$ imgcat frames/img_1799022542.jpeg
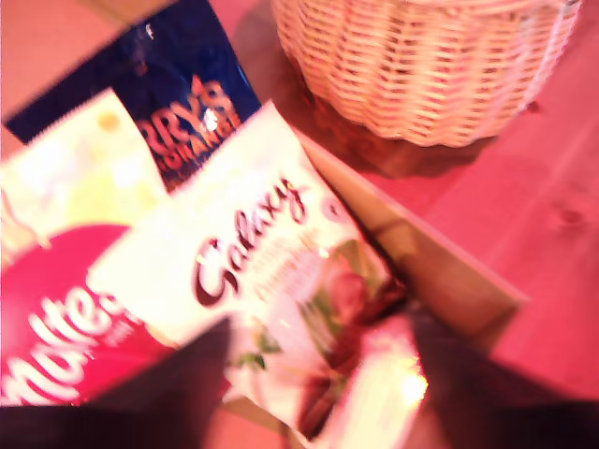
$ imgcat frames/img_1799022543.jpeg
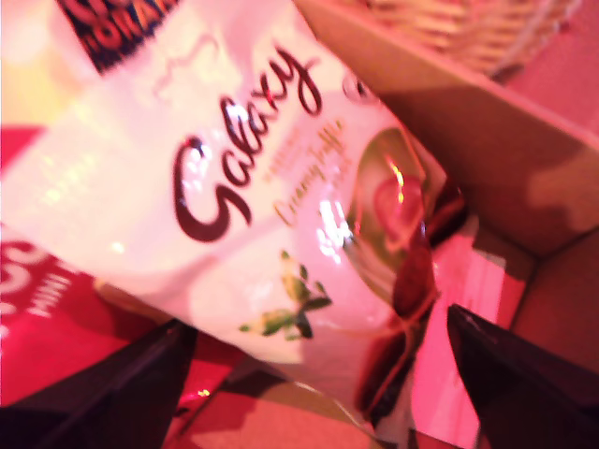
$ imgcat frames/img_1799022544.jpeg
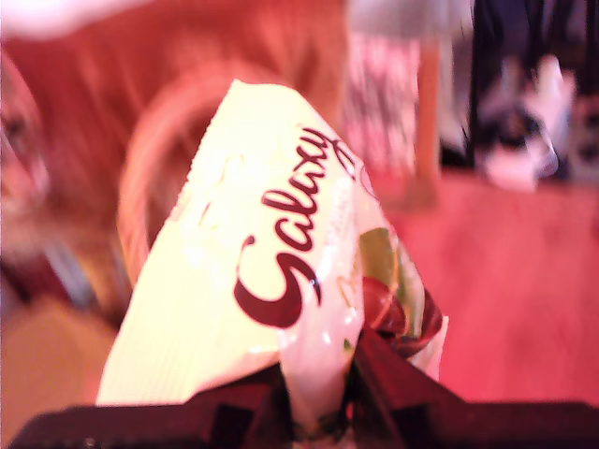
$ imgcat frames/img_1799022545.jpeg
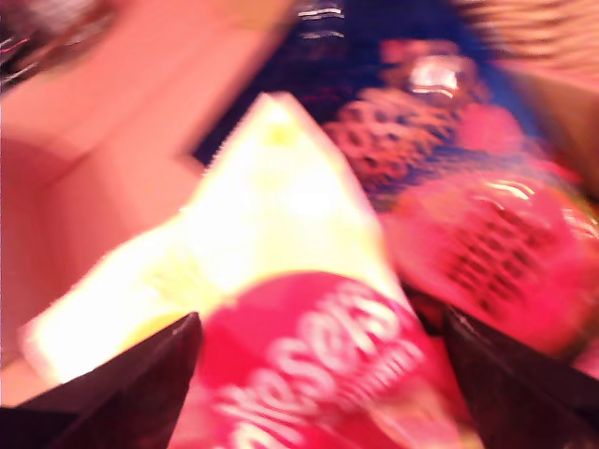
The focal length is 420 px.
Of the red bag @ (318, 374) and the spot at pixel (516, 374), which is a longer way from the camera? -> red bag @ (318, 374)
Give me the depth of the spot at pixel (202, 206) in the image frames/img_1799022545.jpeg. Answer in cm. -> 14.4
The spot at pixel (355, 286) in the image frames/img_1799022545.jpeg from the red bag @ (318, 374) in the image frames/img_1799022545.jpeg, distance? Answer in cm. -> 2.6
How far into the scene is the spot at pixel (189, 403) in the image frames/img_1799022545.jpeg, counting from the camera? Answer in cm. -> 12.2
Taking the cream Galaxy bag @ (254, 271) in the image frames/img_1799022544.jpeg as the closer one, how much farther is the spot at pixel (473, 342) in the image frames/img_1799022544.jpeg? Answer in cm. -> 29.1
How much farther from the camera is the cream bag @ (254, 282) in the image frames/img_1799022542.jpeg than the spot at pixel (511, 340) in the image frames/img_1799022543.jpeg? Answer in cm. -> 7.5
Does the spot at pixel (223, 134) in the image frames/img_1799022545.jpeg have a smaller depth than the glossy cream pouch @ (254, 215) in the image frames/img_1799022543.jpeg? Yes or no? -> No
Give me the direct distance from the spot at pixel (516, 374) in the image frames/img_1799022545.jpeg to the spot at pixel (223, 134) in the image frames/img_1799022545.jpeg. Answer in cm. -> 12.5
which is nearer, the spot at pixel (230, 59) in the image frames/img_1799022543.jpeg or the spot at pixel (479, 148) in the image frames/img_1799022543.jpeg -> spot at pixel (230, 59) in the image frames/img_1799022543.jpeg
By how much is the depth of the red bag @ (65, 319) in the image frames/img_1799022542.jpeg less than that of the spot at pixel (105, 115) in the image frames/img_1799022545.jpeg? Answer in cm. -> 16.6
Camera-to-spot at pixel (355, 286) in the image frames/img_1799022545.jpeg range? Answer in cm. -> 12.0
